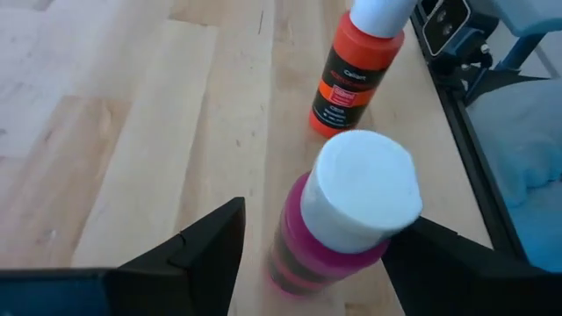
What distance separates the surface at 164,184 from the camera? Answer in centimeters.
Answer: 16.3cm
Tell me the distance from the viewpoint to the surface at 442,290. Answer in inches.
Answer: 2.6in
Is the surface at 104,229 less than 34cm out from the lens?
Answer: Yes
